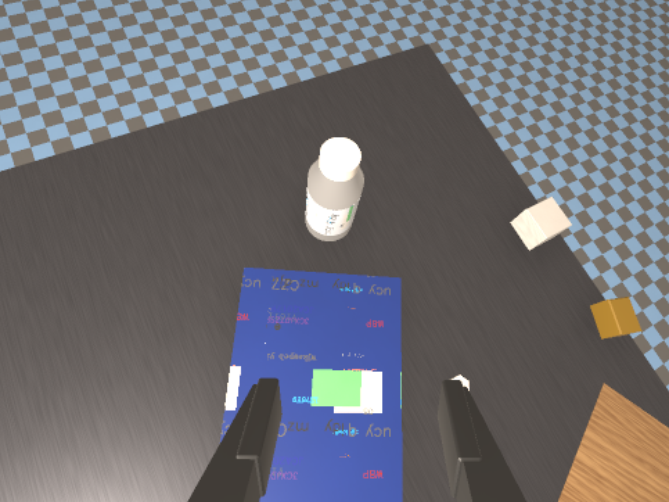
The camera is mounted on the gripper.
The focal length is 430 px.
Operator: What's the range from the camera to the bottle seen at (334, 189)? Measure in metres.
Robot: ~0.322 metres
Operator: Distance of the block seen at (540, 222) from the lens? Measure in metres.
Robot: ~0.397 metres
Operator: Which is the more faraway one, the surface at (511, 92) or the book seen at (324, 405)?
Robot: the surface at (511, 92)
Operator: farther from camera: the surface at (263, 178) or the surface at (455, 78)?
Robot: the surface at (455, 78)
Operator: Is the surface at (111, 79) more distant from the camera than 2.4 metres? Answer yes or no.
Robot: no
